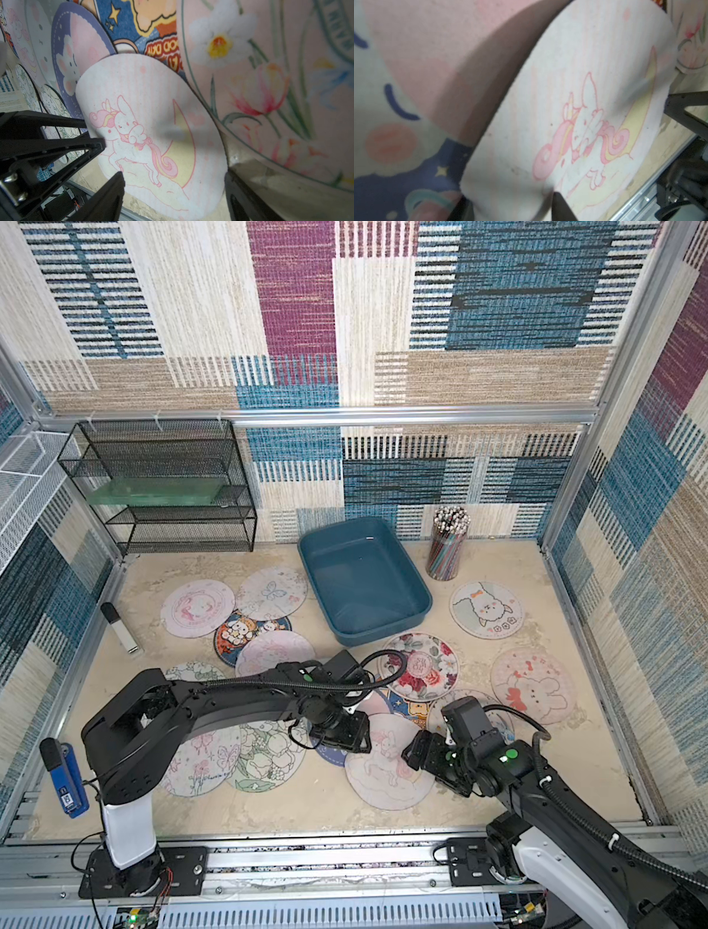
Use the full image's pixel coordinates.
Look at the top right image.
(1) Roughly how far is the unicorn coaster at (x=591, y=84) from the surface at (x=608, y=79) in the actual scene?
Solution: 14 mm
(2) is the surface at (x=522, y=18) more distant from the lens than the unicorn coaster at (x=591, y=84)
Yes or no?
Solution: No
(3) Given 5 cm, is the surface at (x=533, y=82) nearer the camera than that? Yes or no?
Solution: No
